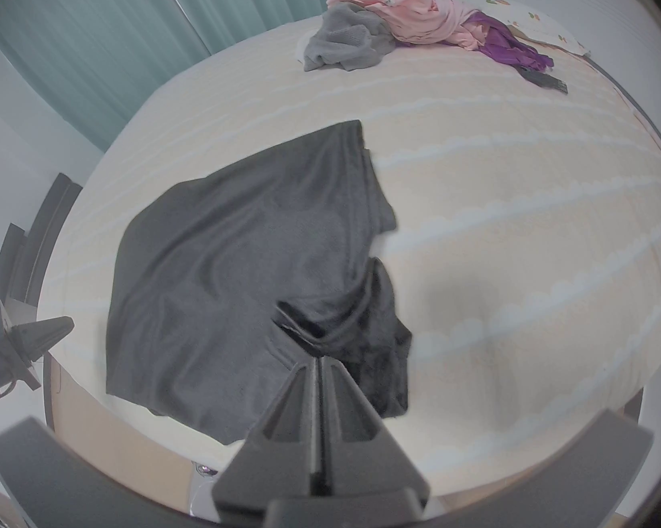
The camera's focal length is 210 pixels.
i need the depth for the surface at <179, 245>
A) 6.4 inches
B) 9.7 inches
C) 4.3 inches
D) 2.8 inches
A
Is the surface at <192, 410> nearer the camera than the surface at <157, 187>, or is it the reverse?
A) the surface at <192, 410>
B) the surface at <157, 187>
A
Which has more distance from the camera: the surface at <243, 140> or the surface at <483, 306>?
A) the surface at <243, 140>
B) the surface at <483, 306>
A
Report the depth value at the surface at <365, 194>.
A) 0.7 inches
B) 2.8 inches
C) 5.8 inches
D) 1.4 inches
C
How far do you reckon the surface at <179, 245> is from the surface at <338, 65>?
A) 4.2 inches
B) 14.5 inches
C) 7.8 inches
B
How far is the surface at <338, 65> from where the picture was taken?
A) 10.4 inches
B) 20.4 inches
A
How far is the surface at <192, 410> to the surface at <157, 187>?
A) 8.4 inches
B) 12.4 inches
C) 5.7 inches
B
